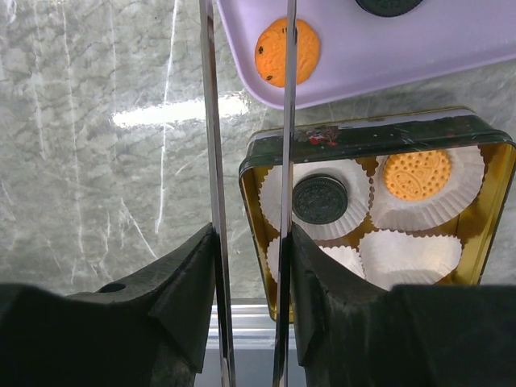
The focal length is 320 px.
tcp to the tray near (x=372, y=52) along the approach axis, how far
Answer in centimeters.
12.1 cm in the pointing direction.

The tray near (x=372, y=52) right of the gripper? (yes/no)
yes

